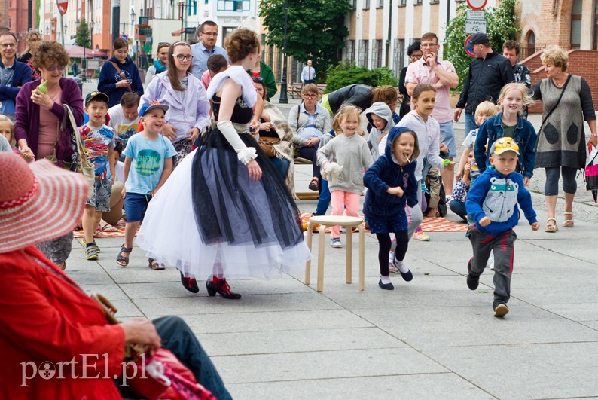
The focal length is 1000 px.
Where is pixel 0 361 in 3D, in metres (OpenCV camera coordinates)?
(-0.95, 0.52, 3.20)

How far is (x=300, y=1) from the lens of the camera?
56.4 metres

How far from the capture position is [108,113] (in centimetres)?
1126

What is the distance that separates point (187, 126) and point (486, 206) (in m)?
3.76

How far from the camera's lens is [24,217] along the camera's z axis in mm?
3168

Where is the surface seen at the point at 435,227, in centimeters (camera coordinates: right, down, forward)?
(155, 31, 1140)

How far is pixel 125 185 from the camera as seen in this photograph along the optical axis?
347 inches

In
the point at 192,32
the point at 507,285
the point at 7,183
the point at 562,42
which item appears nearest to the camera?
the point at 7,183

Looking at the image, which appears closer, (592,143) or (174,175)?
(174,175)

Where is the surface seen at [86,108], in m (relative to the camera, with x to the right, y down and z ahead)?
(-2.05, -0.88, 9.70)

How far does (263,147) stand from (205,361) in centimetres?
741

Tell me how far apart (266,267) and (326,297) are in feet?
2.35

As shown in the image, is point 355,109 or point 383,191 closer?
point 383,191

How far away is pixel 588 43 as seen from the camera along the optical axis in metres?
38.2

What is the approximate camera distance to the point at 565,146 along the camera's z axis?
11.6m

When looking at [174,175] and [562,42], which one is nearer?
[174,175]

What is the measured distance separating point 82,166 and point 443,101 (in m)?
5.52

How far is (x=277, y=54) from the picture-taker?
68250mm

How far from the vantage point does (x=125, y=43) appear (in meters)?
13.9

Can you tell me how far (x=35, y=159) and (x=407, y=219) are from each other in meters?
3.20

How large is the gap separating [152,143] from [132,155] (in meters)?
0.20

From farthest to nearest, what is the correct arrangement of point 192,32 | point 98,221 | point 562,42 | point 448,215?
point 192,32 → point 562,42 → point 448,215 → point 98,221

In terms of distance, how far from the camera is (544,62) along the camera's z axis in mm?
11367
